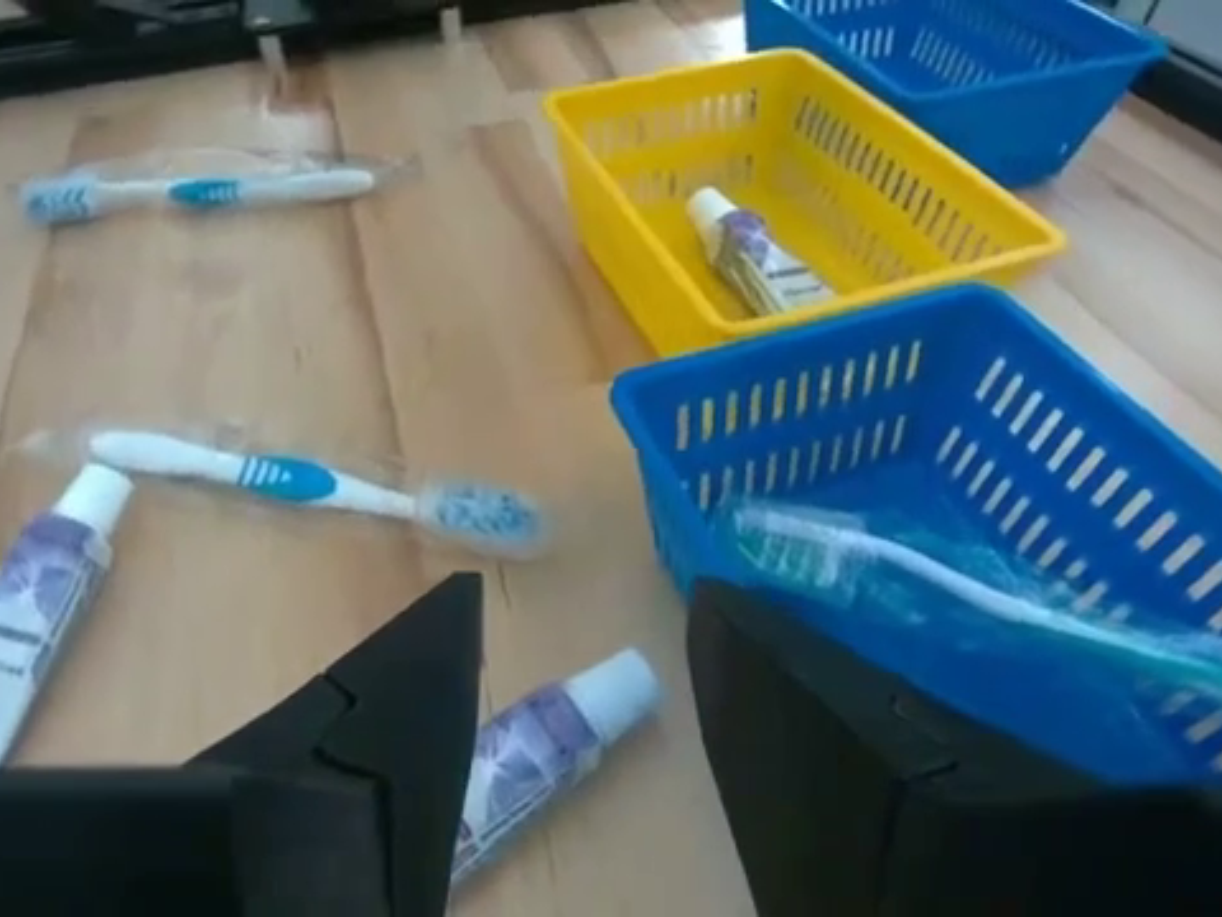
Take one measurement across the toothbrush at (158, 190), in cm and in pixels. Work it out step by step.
Real span ~ 15.8 cm
Opposite edges: (24, 202), (369, 173)
Span in pixels = sqrt((369 - 24)**2 + (202 - 173)**2) = 346 px
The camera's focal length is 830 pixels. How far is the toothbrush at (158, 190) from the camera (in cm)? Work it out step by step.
Distance from the camera = focal length * real span / span in pixels = 830 * 15.8 / 346 = 37.9 cm
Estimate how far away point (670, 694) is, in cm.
21.0
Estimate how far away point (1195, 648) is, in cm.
15.3
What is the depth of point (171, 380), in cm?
30.1
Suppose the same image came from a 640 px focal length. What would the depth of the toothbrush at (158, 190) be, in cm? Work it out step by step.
Distance from the camera = focal length * real span / span in pixels = 640 * 15.8 / 346 = 29.2 cm
